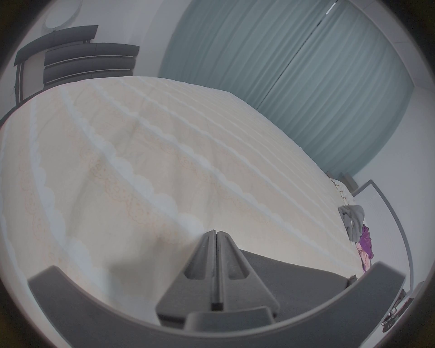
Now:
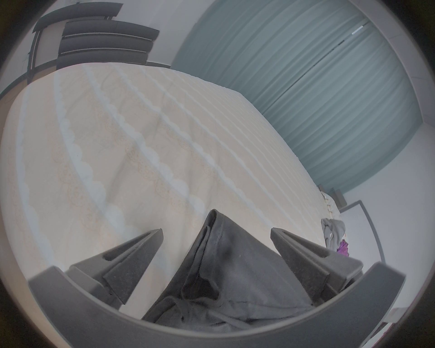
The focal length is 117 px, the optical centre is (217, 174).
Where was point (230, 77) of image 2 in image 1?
[217, 79]
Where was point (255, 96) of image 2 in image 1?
[245, 94]
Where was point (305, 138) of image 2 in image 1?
[304, 126]
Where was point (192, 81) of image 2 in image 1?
[176, 85]
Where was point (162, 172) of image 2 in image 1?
[137, 188]
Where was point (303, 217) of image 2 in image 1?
[323, 210]
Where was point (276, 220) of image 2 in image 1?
[297, 222]
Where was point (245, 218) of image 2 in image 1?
[261, 230]
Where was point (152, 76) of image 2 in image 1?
[131, 84]
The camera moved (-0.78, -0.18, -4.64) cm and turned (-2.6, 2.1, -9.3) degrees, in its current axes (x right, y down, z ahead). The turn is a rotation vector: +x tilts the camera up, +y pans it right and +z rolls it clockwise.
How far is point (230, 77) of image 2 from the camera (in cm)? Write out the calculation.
In image 1: (217, 79)
Lens distortion: too large to triangulate
Estimated depth ≈ 123.0 cm
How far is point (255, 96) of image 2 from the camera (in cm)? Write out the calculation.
In image 1: (245, 94)
Lens distortion: too large to triangulate
Estimated depth ≈ 123.3 cm
